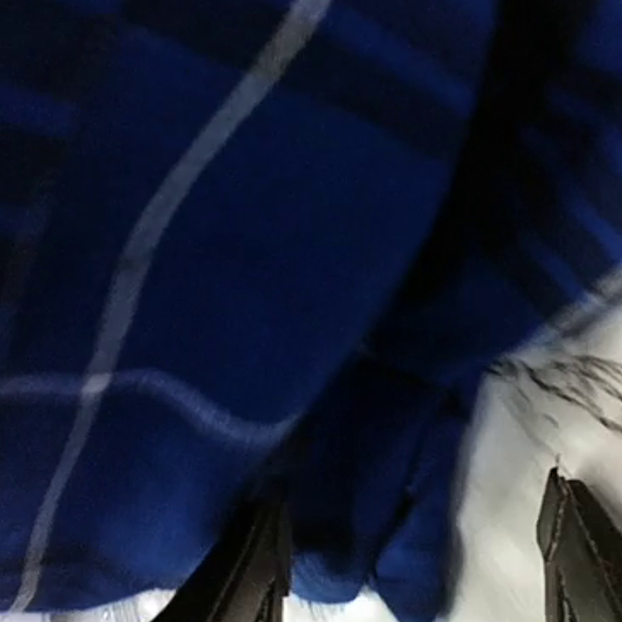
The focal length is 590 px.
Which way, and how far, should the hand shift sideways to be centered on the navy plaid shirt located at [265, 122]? Left: 0.016 m.
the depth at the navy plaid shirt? 0.064 m.
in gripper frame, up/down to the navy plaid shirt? Up: 0.070 m.
